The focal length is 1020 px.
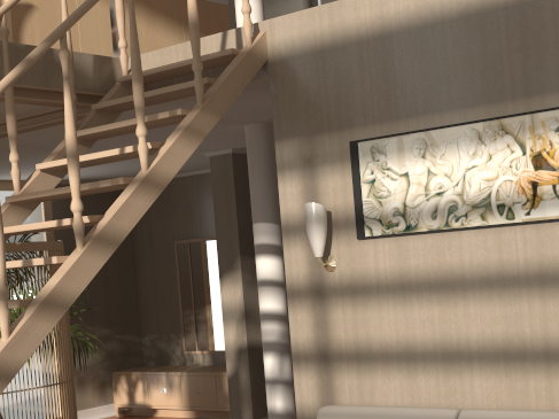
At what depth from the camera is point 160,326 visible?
34.7 ft

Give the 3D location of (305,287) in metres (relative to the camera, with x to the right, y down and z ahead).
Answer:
(0.14, 0.41, 5.28)

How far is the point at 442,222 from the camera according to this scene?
4.78m

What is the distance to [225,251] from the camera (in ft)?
28.2

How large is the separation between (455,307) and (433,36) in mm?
1268

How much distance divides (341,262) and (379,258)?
0.23 m

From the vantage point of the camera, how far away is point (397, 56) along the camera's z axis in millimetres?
4938

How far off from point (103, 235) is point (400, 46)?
169 centimetres

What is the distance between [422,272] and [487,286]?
0.34 metres

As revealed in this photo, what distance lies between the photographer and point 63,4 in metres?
5.60

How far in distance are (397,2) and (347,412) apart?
1.95 metres

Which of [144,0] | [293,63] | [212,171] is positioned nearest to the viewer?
[293,63]

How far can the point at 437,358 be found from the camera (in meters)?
4.81

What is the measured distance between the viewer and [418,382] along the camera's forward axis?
487 cm

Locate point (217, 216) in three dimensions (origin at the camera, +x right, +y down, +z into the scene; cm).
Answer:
(-53, 6, 865)

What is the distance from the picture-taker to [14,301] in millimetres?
4095

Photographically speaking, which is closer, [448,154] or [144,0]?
[448,154]

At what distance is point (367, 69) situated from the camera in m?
5.04

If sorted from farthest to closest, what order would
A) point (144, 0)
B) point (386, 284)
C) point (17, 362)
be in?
point (144, 0) > point (386, 284) > point (17, 362)

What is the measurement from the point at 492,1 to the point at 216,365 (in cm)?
620

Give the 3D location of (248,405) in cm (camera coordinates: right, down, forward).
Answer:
(-26, 165, 846)

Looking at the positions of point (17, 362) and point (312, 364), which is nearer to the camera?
point (17, 362)

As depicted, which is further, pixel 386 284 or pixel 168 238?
pixel 168 238
